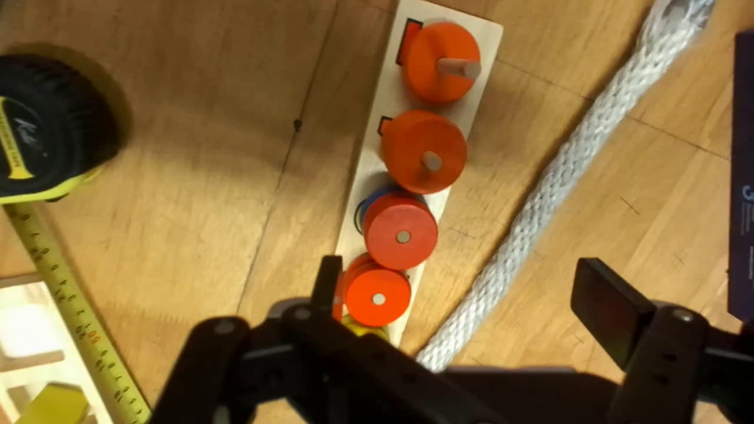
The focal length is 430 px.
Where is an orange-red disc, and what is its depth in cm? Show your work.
Position in the image: (399, 219)
Opposite edges: (363, 223), (436, 241)
Size in the image = √((436 - 363)² + (241 - 223)²) = 75 px
Actual size ≈ 3.7 cm
Distance from the camera = focal length · actual size / size in the image = 430 · 3.7 / 75 = 21.2 cm
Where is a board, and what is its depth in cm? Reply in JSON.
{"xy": [393, 100], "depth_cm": 22.0}
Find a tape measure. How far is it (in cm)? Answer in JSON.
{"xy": [119, 392], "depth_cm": 26.7}
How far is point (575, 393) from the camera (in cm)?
8.9
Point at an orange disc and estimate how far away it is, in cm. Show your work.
Position in the image: (422, 139)
Opposite edges: (382, 137), (463, 168)
Size in the image = √((463 - 382)² + (168 - 137)²) = 87 px
Actual size ≈ 4.1 cm
Distance from the camera = focal length · actual size / size in the image = 430 · 4.1 / 87 = 20.3 cm
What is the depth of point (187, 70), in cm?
20.9
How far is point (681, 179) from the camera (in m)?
0.26
